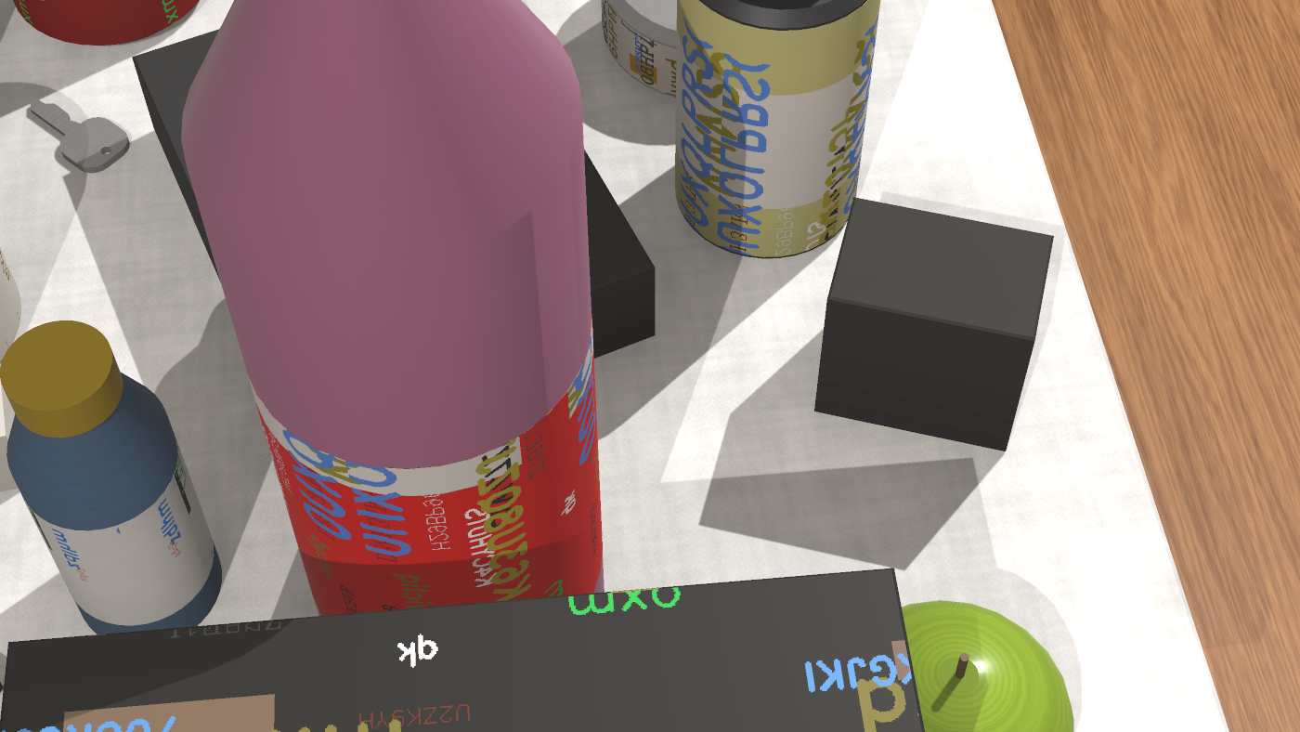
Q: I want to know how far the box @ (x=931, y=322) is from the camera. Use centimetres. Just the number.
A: 61.4
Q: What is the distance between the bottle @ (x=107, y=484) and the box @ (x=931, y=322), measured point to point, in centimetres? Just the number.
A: 25.1
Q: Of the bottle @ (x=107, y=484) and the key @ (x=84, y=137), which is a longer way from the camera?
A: key
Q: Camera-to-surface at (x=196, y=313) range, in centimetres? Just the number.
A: 69.5
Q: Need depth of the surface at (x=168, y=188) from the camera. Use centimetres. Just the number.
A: 72.8
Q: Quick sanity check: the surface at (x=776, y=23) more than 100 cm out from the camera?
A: No.
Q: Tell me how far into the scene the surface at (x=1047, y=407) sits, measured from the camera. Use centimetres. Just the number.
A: 67.1
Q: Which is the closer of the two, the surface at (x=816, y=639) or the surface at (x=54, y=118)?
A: surface at (x=816, y=639)
